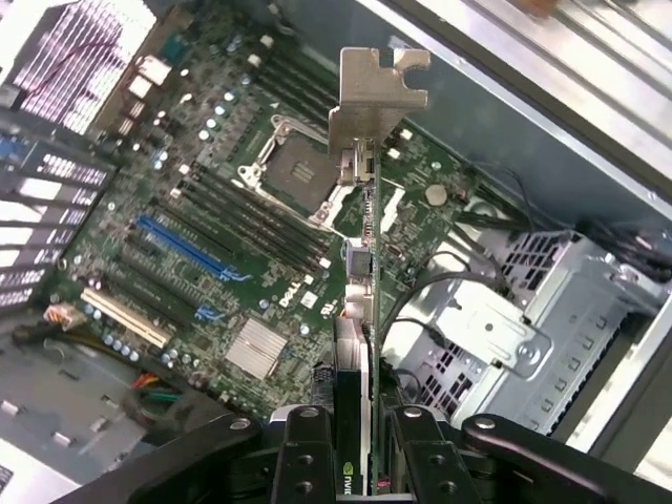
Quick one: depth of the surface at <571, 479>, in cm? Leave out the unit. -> 7.9
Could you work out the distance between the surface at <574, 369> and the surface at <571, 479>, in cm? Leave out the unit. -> 27.2
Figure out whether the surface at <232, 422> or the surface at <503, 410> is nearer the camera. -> surface at <232, 422>
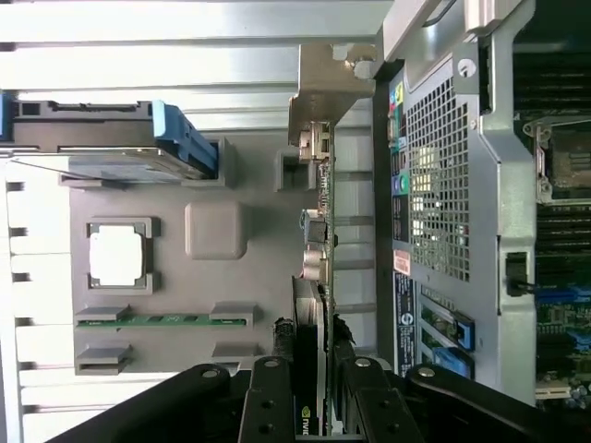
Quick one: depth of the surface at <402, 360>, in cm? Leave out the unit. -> 31.5
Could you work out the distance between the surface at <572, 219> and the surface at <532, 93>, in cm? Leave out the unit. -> 11.4
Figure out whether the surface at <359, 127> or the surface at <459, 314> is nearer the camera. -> surface at <459, 314>
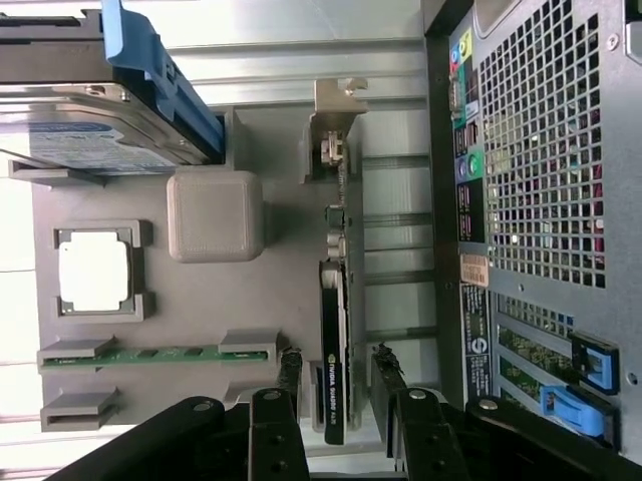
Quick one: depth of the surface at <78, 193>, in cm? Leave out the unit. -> 25.7
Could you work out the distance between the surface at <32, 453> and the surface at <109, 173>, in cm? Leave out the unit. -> 20.3
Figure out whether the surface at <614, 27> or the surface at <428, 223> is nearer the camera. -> surface at <614, 27>
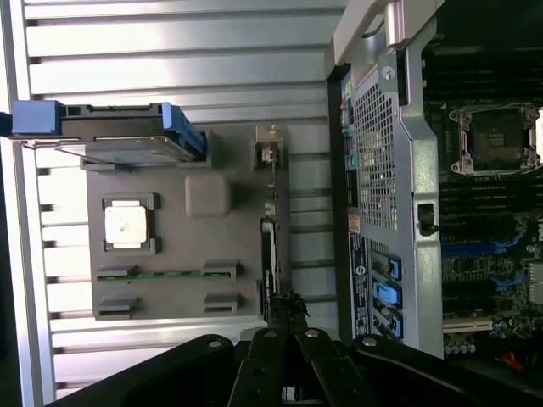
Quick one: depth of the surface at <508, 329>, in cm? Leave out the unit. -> 36.3
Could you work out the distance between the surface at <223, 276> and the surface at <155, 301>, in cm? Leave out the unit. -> 8.8
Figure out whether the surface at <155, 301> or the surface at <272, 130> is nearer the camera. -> surface at <272, 130>
